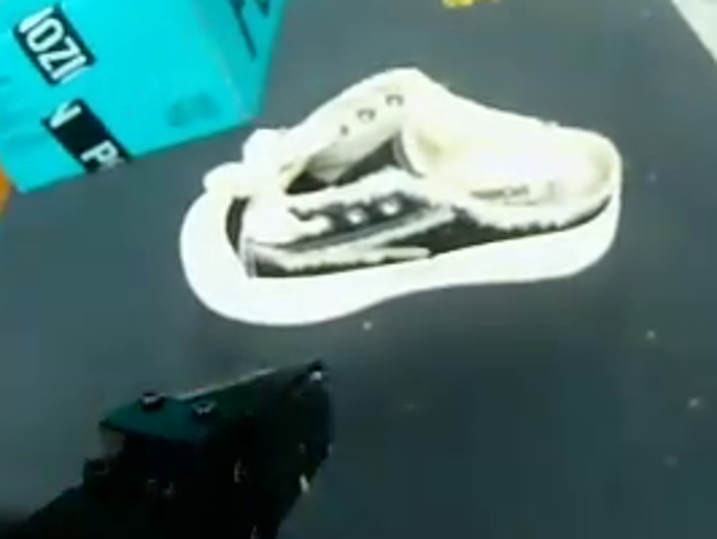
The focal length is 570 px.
### Quick one: pixel (583, 467) or pixel (359, 305), which is farther out from the camera? Answer in JSON.
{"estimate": "pixel (359, 305)"}

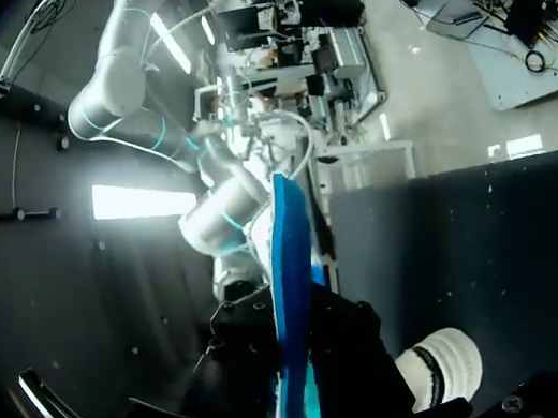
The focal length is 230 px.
### Quick one: pixel (357, 136) or pixel (419, 34), which is farther out from the camera? Answer in JSON.
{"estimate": "pixel (357, 136)"}

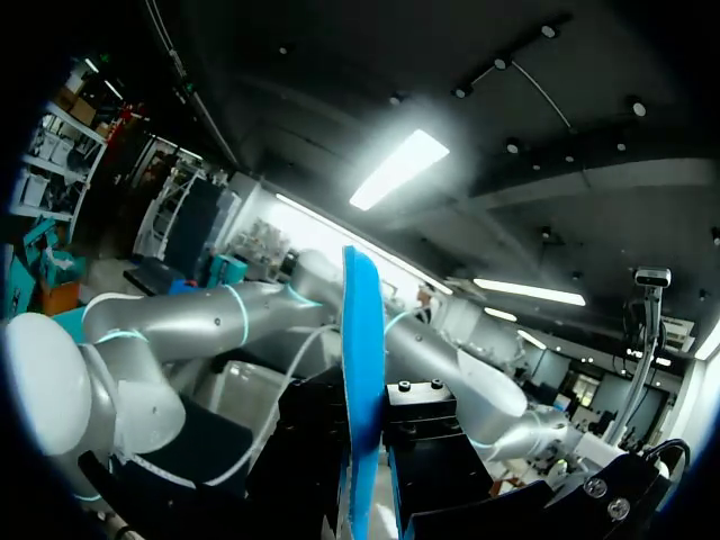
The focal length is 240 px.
### Quick one: pixel (182, 159) or pixel (261, 160), which is farther out from the camera? Answer in JSON.
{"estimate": "pixel (261, 160)"}

